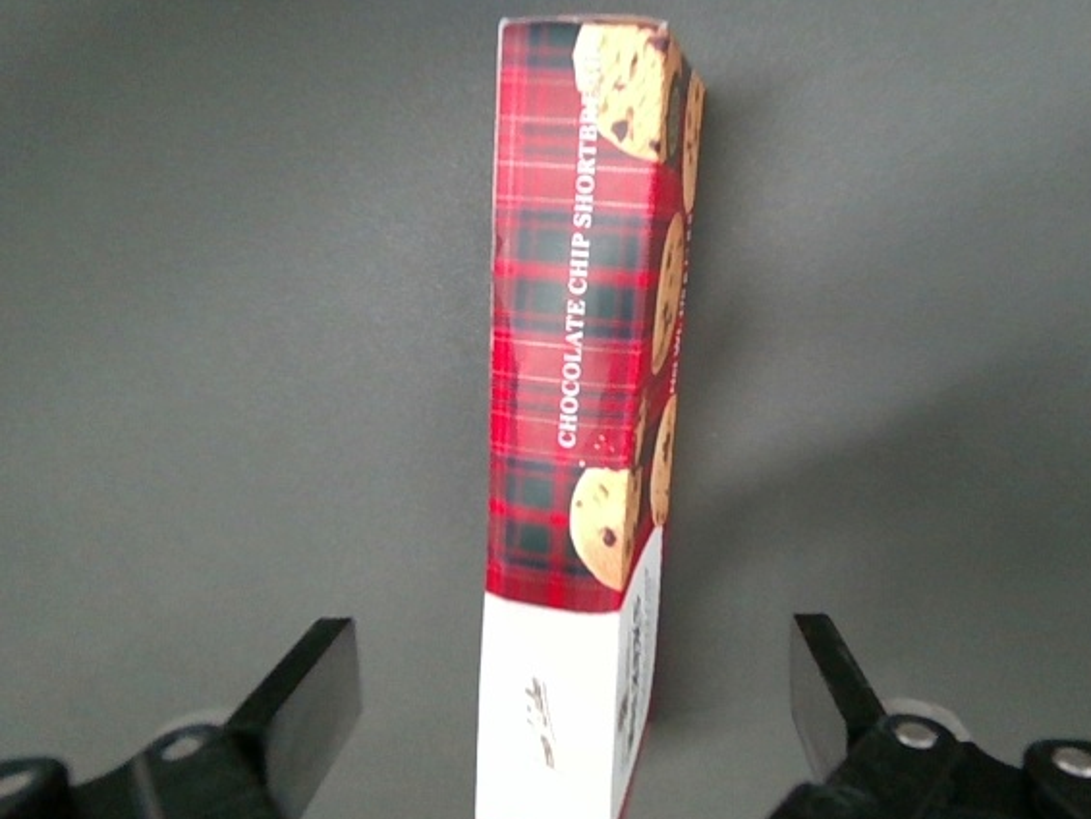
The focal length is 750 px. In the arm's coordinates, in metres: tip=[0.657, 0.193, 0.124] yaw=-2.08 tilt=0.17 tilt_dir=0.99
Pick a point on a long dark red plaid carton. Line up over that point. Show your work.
Long dark red plaid carton: at (578, 350)
Going straight down, the gripper lands at: (592, 570)
Gap right in the picture ≈ -0.003 m
Gap up in the picture ≈ 0.056 m
Picture right, in the arm's axes = (cos(yaw), sin(yaw)) = (cos(-2.08), sin(-2.08)) = (-0.487, -0.873)
Picture up, in the arm's axes = (-sin(yaw), cos(yaw)) = (0.873, -0.487)
Move = gap right * picture right + gap up * picture up = -0.003 * (-0.487, -0.873) + 0.056 * (0.873, -0.487) = (0.050, -0.025) m
Goal = tip + move = (0.657, 0.193) + (0.050, -0.025) = (0.707, 0.168) m
Length of the move = sqrt(0.050^2 + (-0.025)^2) = 0.056 m
Lined up before the move (within 0.02 m)? 0.056 >= 0.02, so no
